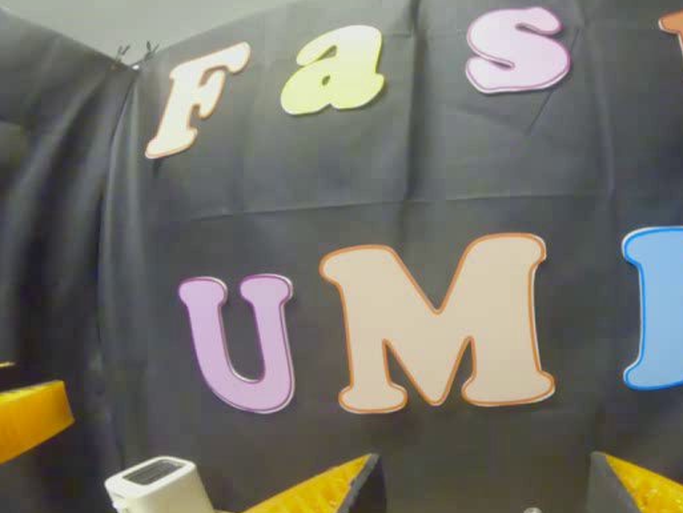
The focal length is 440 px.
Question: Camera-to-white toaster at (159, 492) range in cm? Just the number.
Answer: 63.3

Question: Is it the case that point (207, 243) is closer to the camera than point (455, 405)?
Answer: No

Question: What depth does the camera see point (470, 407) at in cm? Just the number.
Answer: 63.2

